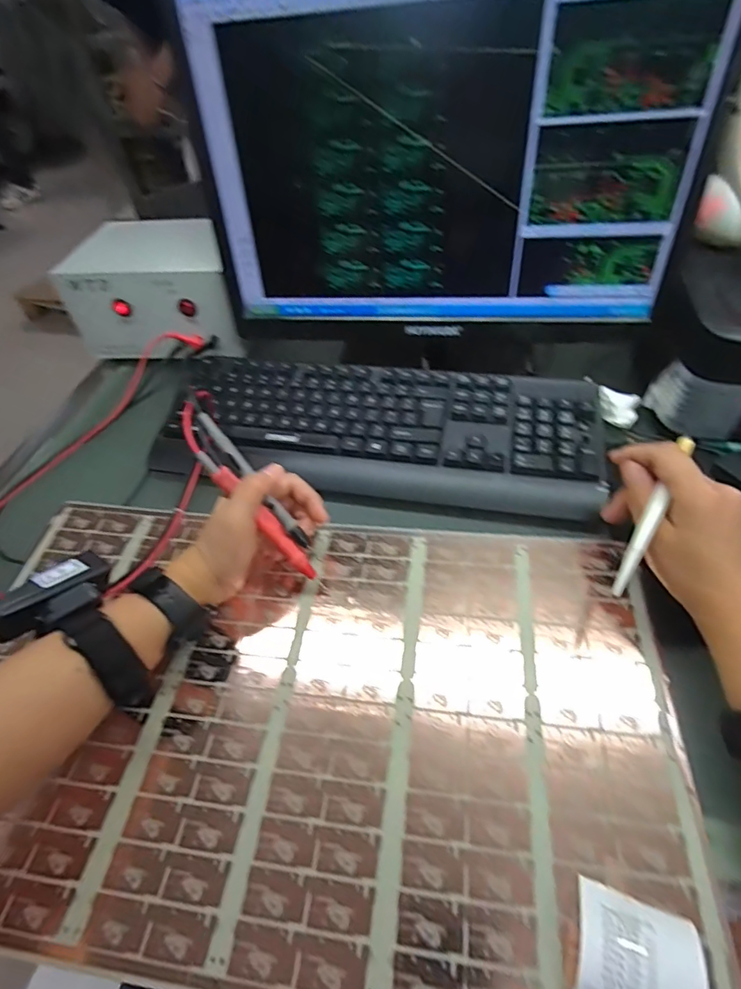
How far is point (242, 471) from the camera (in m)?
0.370
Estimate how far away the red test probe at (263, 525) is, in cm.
37.5
